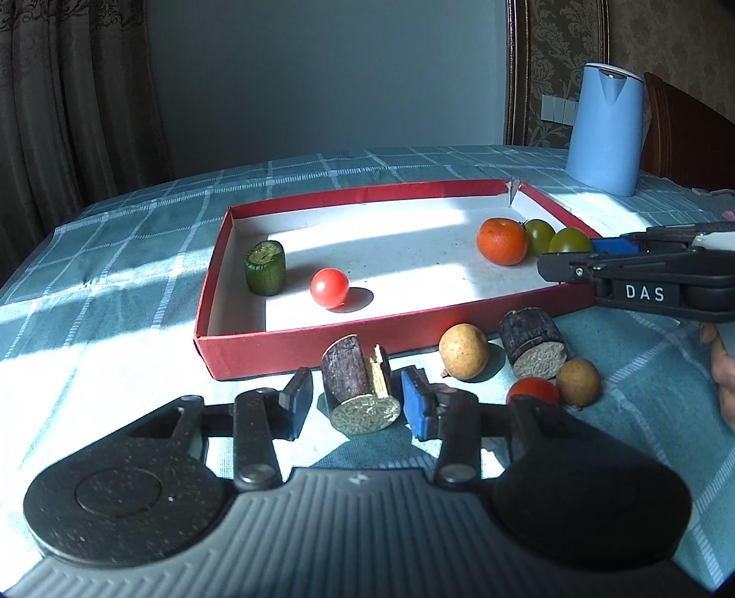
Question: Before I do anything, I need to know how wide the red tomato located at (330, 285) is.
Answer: 2.5 centimetres

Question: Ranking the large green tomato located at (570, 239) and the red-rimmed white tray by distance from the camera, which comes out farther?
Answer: the red-rimmed white tray

